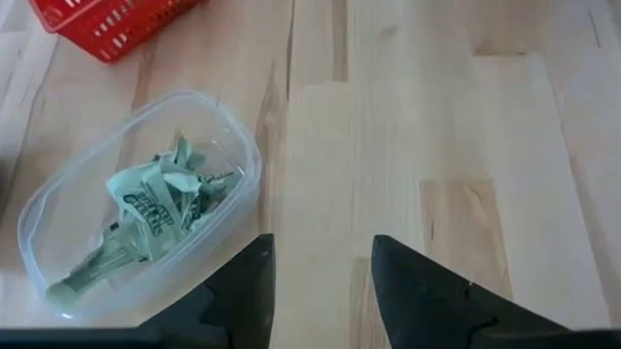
alignment move for the red basket at <106, 14>? -> Left: 0.154 m, up: 0.082 m.
Distance the end effector must still advance to come level with the red basket at <106, 14>? -> Around 0.220 m.
